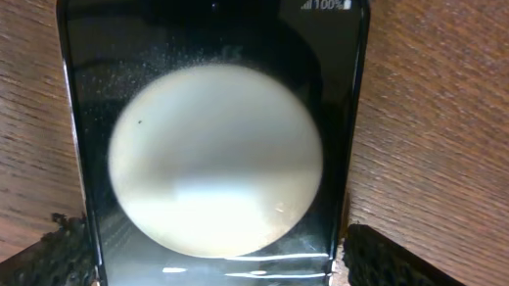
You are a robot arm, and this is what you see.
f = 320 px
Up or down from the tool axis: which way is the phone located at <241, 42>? up
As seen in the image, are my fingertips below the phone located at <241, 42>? yes
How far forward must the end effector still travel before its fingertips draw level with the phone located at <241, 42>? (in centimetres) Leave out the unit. 0.6
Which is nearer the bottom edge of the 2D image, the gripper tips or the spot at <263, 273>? the spot at <263, 273>
